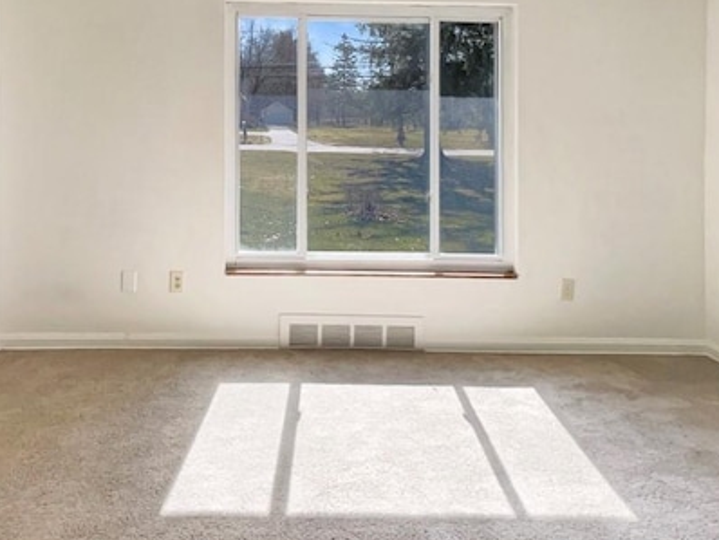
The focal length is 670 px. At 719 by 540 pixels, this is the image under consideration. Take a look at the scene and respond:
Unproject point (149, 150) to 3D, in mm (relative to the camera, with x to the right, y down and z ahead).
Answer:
(-1241, -703, 3810)

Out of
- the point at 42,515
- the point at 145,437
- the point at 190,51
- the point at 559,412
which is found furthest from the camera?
the point at 190,51

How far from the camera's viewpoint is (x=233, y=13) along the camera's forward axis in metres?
3.92

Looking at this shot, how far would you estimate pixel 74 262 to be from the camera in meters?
3.79

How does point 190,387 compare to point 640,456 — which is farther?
point 190,387

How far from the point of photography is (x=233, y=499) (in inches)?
88.1

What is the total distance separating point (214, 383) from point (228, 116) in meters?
1.59

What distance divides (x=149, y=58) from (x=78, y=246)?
3.87 ft

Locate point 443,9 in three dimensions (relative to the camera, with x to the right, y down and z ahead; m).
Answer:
(0.50, -1.57, 4.08)

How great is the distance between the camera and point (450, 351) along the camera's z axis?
4.12 metres

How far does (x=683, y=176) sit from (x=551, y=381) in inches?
60.6

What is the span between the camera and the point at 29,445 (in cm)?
255

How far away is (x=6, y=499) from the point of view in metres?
2.14

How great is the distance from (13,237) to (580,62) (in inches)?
137

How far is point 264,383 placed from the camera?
3.40 m

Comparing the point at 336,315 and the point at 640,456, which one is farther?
the point at 336,315

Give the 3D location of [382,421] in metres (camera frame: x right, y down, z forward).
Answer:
(0.09, 0.66, 2.99)

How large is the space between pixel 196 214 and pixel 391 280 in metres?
1.24

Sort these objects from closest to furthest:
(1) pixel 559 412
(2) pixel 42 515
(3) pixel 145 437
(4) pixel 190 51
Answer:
(2) pixel 42 515
(3) pixel 145 437
(1) pixel 559 412
(4) pixel 190 51

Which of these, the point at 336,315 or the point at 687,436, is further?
the point at 336,315

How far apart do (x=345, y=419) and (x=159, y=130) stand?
6.64 feet

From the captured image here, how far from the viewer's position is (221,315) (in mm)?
3979

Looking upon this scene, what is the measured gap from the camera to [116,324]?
3.88 m
